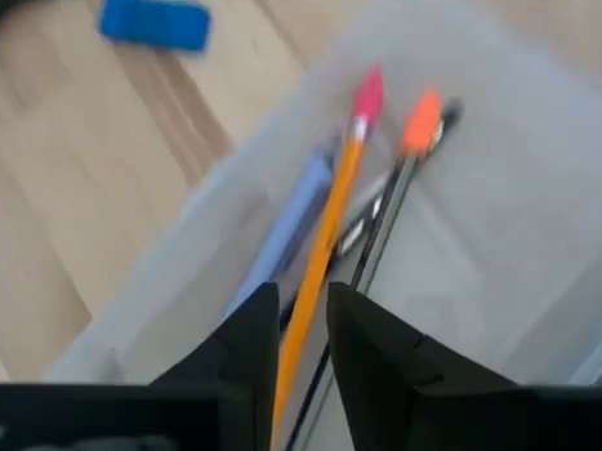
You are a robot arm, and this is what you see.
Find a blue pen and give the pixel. 285,231
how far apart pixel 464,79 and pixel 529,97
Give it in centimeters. The vector from pixel 464,79 to pixel 529,97 has a length of 2.7 centimeters.
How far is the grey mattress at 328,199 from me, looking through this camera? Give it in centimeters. I can't see the grey mattress here.
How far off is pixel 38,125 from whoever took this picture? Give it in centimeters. The range from the camera to pixel 38,125 is 18.2 centimeters.
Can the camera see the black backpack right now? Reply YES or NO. NO
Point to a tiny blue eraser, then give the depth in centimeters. 154,22, 18.0 centimeters
